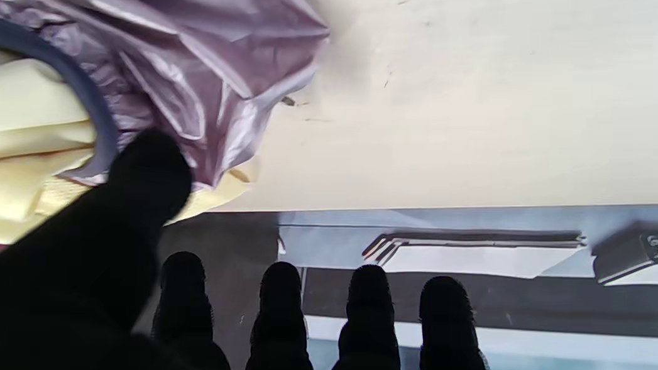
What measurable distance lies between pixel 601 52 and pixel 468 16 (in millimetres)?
80

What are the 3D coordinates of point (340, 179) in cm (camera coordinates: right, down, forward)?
(1.1, -0.6, 35.3)

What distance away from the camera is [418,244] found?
17.95 inches

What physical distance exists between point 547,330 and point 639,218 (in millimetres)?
176

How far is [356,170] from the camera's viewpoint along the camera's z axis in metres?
0.330

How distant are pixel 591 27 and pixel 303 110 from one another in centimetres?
15.3

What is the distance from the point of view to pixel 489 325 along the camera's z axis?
0.423 m

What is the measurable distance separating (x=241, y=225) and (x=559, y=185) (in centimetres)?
37.9

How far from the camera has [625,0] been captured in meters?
0.153

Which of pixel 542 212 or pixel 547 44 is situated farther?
pixel 542 212

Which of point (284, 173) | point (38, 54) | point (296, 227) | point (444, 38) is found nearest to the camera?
point (38, 54)

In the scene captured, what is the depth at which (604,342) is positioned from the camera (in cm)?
40.9

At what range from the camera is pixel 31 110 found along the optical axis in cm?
11.1

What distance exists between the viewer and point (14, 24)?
0.360 ft

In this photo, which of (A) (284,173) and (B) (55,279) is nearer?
(B) (55,279)

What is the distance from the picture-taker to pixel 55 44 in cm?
11.5

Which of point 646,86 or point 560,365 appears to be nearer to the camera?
point 646,86

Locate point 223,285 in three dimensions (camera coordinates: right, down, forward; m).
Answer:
(-0.144, 0.136, 0.456)

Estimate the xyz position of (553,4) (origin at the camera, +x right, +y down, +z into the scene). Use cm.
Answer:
(9.6, -7.8, 15.4)

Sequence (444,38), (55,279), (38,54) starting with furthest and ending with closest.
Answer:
(444,38)
(38,54)
(55,279)

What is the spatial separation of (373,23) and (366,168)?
17.4 cm

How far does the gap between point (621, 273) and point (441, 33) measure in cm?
41.0

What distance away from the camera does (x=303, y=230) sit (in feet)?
1.545
